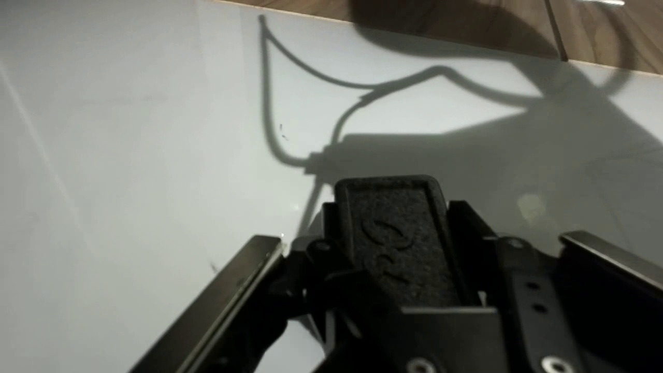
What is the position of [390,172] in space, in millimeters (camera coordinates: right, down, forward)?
(45, -11, 285)

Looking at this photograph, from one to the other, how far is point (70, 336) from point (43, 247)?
0.222 feet

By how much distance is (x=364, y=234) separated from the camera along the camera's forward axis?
0.153 meters

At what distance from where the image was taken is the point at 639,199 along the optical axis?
0.279 metres

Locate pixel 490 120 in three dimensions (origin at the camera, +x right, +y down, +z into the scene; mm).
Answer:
(149, -62, 354)

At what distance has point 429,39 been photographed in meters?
0.510

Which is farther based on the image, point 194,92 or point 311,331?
point 194,92

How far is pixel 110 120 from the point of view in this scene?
32.0 cm

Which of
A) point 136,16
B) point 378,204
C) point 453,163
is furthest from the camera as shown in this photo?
point 136,16

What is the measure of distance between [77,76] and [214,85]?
0.137 meters

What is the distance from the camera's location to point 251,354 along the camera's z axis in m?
0.099

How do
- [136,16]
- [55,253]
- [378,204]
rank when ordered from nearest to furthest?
[378,204] → [55,253] → [136,16]

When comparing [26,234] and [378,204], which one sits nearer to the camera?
[378,204]

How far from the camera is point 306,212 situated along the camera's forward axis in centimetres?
24.9

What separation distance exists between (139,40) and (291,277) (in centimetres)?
45.0

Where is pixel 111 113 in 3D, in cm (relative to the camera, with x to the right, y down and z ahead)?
(-19.0, -6.3, 32.9)

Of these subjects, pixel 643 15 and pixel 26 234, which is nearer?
pixel 26 234

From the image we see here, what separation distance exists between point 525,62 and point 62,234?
500mm

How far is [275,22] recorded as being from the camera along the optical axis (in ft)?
1.739

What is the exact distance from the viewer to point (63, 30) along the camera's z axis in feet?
1.550

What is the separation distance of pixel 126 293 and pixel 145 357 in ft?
0.465

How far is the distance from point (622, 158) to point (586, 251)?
0.265 metres

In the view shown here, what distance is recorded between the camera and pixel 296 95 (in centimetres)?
37.0
